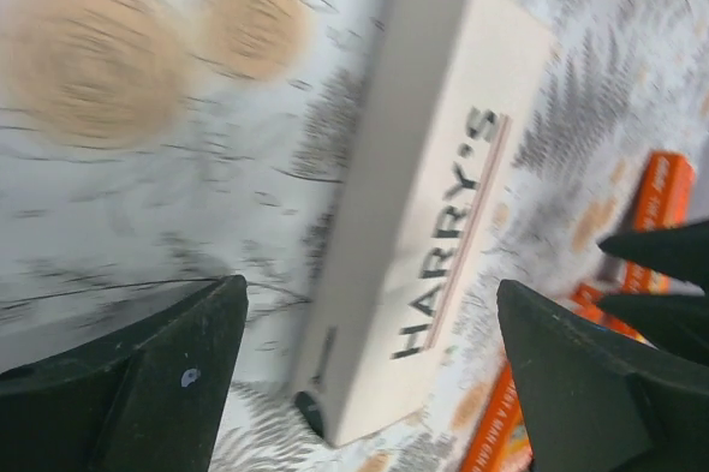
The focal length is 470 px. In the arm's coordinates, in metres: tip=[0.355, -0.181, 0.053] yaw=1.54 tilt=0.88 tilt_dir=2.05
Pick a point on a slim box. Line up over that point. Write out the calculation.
Slim box: pixel (463, 54)
Going straight down, the gripper lands at: (302, 251)
Offset right in the image ≈ 0.037 m
Offset up in the image ≈ 0.066 m
Image right, in the arm's axes = (cos(yaw), sin(yaw)) = (cos(1.54), sin(1.54)) = (0.031, 1.000)
Image up, in the arm's axes = (-sin(yaw), cos(yaw)) = (-1.000, 0.031)
Move = offset right × image right + offset up × image up = 0.037 × (0.031, 1.000) + 0.066 × (-1.000, 0.031) = (-0.065, 0.039) m
New position = tip + move = (0.355, -0.181) + (-0.065, 0.039) = (0.290, -0.142) m
Distance to move = √((-0.065)² + 0.039²) = 0.076 m
Lined up before the move (within 0.02 m)? 0.076 ≥ 0.02, so no
